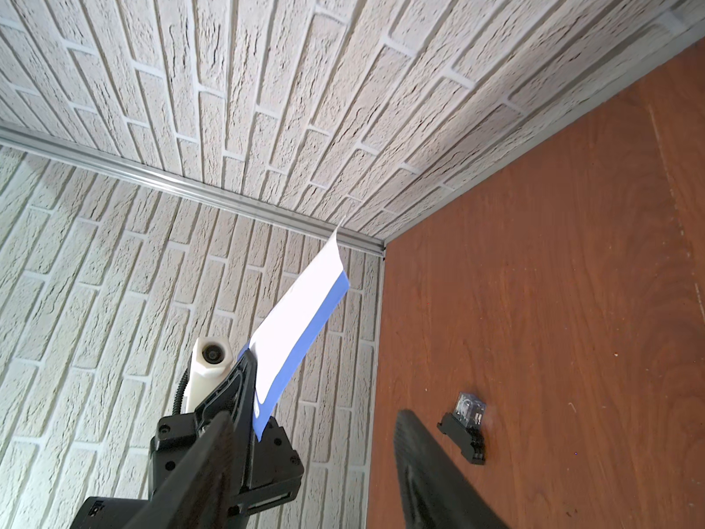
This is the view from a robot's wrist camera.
Q: Which is the closer of the two, the small black relay at x=468, y=428 or the letter at x=301, y=315?
A: the letter
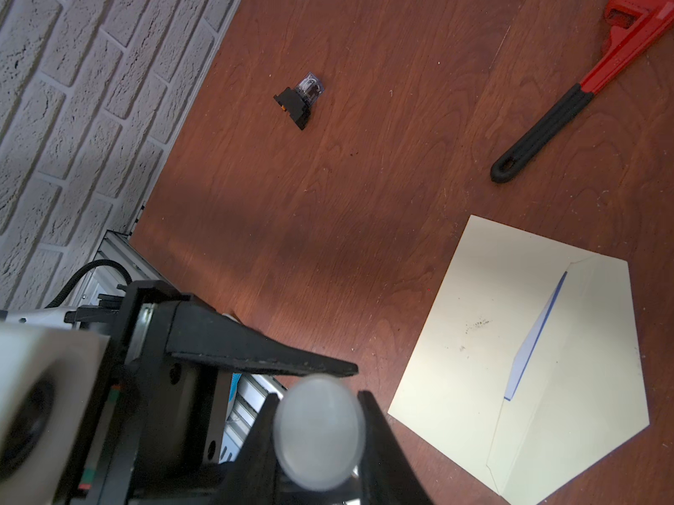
Q: Which is the closer of the two, the point at x=147, y=188 or the letter at x=536, y=333?
A: the letter at x=536, y=333
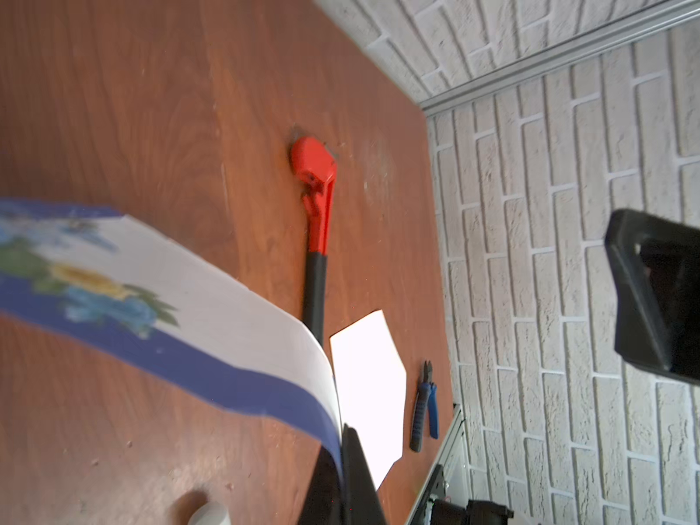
Q: Which is the closer of the two, the envelope at x=367, y=386 or the point at x=524, y=95?
A: the envelope at x=367, y=386
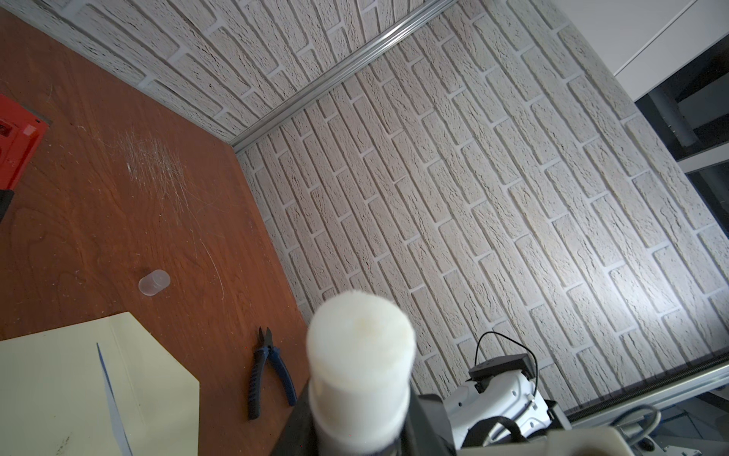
Q: Which is the closer of the two, the brick wall at x=639, y=292 or the point at x=147, y=439?
A: the point at x=147, y=439
